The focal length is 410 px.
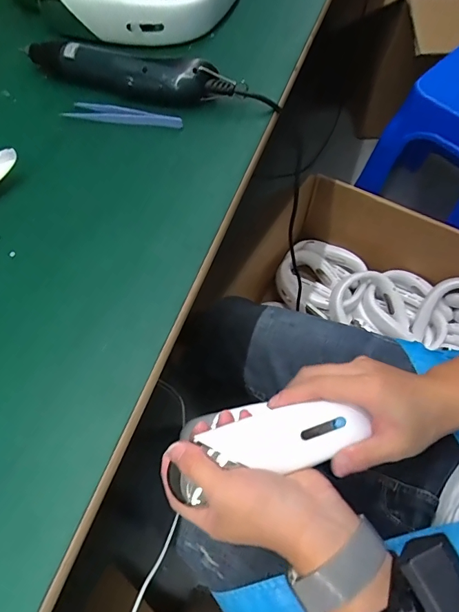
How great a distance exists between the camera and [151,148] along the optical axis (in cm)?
41.4

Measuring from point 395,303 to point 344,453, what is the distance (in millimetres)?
897

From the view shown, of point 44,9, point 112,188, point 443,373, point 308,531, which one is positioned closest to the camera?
point 308,531

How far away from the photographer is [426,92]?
0.948 metres

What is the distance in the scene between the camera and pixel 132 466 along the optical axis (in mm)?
560

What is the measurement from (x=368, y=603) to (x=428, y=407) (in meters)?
0.149

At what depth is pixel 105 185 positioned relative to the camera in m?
0.404

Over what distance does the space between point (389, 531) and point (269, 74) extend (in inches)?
26.22

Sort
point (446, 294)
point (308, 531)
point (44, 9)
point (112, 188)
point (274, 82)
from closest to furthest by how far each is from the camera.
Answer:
point (308, 531) → point (112, 188) → point (44, 9) → point (274, 82) → point (446, 294)

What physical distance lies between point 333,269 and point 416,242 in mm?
238

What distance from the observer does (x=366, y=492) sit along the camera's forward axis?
0.387 metres

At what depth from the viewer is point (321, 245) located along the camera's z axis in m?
1.208

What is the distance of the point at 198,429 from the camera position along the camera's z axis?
1.123ft

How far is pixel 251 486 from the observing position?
0.289m

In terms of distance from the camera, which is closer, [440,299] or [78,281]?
[78,281]

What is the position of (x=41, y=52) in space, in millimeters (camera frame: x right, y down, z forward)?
(-204, -276, 442)

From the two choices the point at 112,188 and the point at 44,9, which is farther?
the point at 44,9

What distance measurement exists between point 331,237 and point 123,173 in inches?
35.59

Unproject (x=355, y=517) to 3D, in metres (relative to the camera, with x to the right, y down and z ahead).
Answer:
(0.092, 0.153, 0.295)

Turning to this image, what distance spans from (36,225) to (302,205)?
90.9 cm

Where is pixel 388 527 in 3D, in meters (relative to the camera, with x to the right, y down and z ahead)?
(0.139, 0.193, 0.355)

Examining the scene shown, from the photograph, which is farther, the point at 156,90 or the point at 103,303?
the point at 156,90

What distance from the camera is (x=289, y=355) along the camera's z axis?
0.525m
